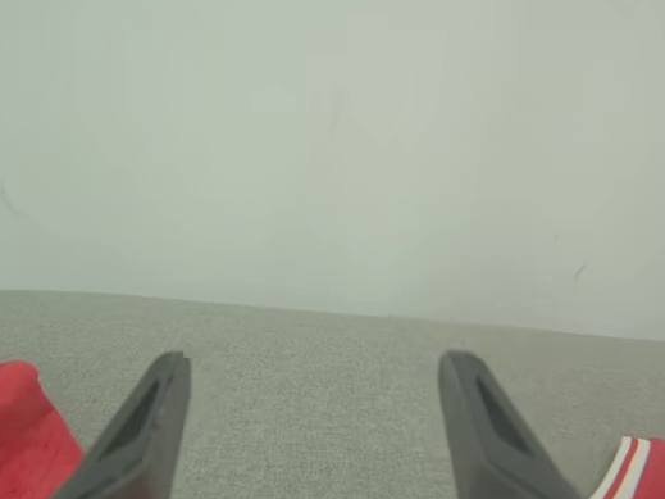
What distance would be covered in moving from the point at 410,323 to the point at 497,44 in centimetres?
27.2

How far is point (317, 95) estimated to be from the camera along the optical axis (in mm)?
579

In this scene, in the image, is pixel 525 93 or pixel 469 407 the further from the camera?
pixel 525 93

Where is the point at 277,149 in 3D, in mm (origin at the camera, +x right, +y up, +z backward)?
(-52, 92, -592)

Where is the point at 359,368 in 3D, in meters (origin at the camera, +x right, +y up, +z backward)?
(0.017, -0.074, -0.379)

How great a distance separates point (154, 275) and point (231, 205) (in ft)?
0.358

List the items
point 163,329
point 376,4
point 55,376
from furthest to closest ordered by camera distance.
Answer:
point 376,4 > point 163,329 > point 55,376

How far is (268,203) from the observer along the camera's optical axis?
1.994 feet

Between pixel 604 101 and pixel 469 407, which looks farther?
pixel 604 101

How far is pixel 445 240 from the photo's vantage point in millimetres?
624

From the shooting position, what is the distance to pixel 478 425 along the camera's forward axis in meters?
0.086

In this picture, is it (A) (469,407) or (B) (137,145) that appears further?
(B) (137,145)

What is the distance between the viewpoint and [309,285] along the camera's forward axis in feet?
2.081

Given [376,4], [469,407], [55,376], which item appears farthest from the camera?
[376,4]

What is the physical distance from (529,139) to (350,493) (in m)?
0.425

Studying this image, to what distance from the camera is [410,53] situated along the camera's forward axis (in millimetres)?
571

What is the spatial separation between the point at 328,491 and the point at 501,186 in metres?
0.412

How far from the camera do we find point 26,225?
609 millimetres

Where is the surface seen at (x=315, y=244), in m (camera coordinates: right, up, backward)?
(-0.017, 0.003, -0.621)

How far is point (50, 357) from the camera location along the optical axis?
0.370m

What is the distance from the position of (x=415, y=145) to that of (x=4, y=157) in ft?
1.282

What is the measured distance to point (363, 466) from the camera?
287 mm

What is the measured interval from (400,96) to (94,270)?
345 mm
